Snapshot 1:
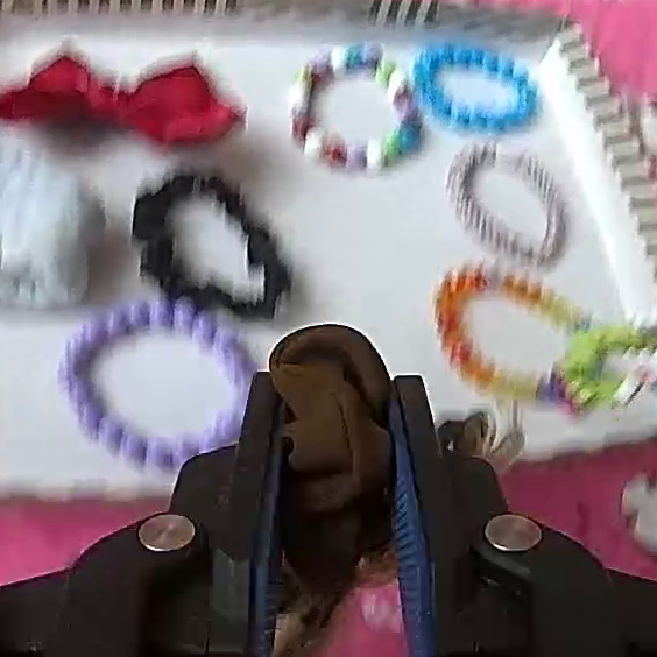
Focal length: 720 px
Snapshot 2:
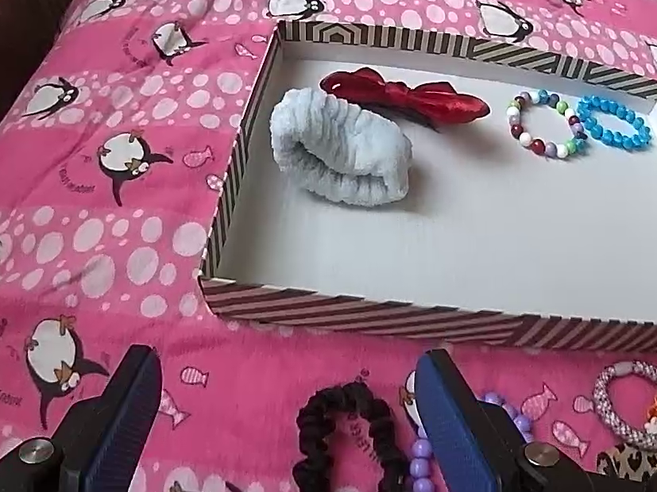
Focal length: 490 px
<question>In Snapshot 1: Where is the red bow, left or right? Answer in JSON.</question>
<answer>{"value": "left"}</answer>
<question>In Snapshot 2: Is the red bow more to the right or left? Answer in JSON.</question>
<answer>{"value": "right"}</answer>
